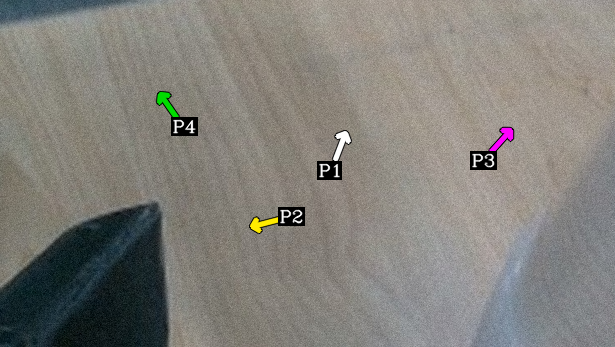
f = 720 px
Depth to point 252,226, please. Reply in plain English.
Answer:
Seen from the camera, point 252,226 lies at a depth of 11.8 inches.
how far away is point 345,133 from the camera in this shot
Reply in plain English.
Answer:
The distance between the lens and point 345,133 is 13.3 inches.
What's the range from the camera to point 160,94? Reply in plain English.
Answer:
The estimated depth of point 160,94 from the camera is 13.8 inches.
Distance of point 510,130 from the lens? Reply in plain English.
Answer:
The image puts point 510,130 at a depth of 13.5 inches.
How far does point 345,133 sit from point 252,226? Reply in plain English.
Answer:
The direct distance between point 252,226 and point 345,133 works out to 2.7 inches.
